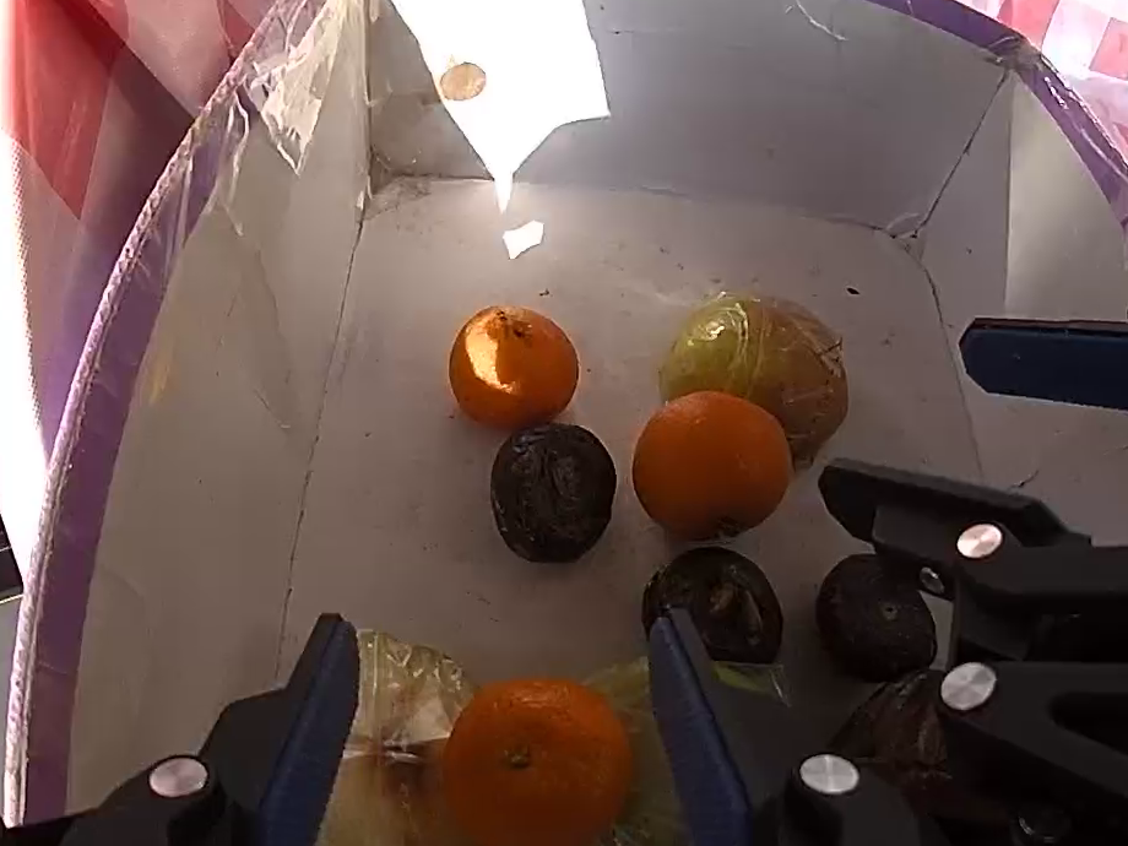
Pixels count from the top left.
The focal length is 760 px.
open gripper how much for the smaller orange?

4.1 centimetres

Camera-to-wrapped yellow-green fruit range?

22.4 centimetres

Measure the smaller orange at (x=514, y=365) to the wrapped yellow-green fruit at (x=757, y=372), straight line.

7.5 centimetres

